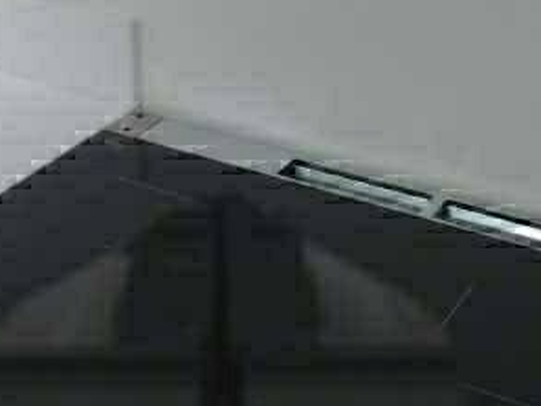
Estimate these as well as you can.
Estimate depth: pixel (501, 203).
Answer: I'd estimate 95.9 cm.
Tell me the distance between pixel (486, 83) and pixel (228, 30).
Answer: Roughly 21.8 cm.
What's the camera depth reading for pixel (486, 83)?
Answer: Pixel (486, 83) sits about 91.4 cm away.
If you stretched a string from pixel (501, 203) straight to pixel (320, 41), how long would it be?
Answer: The distance is about 19.0 cm.
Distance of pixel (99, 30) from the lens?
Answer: Around 105.4 cm.
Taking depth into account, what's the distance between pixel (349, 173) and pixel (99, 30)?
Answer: Close to 25.2 cm.
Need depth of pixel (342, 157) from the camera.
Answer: Maybe 100.6 cm.
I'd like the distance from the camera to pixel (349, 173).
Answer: I'd say 100.5 cm.
